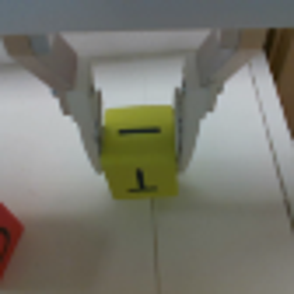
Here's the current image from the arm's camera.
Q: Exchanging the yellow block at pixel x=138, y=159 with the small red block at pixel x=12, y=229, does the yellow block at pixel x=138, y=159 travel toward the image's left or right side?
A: left
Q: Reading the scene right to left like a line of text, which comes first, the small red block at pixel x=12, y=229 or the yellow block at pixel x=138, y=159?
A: the yellow block
